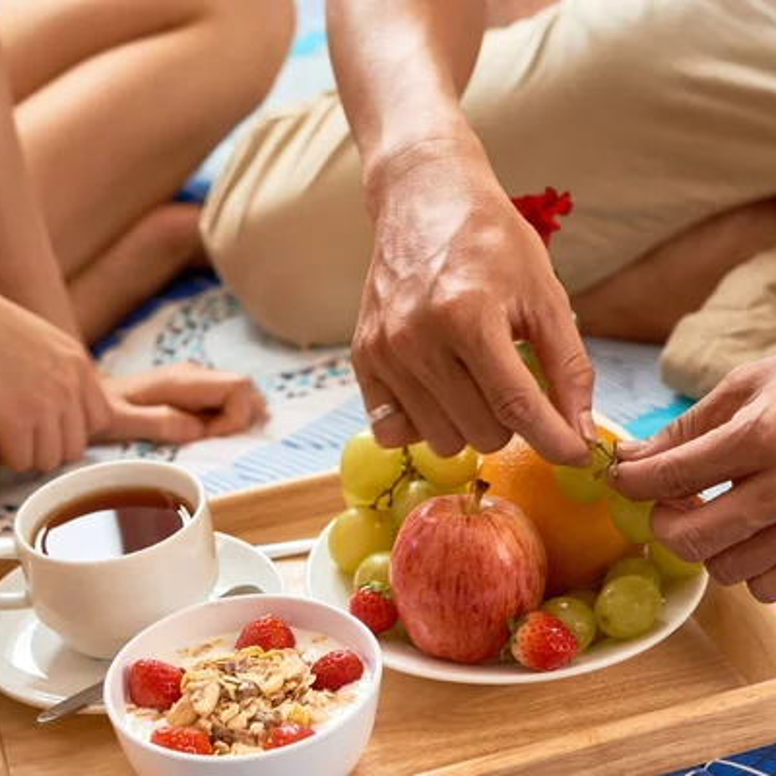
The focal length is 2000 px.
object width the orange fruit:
3 inches
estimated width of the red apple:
3 inches
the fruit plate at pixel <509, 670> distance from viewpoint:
36 inches
